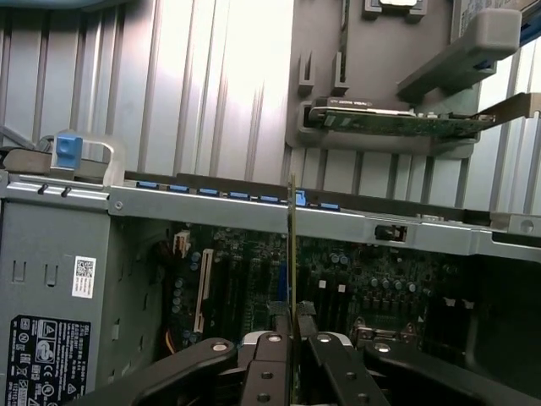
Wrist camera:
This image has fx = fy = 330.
depth reading for the surface at x=184, y=244 (mm) ... 332
depth reading for the surface at x=494, y=137 (mm) ... 371
depth reading for the motherboard at x=363, y=279 (mm) ... 358
depth reading for the surface at x=101, y=301 (mm) ... 210
depth reading for the surface at x=227, y=368 (mm) ... 94
depth reading for the surface at x=154, y=198 (mm) ... 200
front-most of the surface at x=136, y=353, the surface at x=270, y=354 ... surface at x=270, y=354
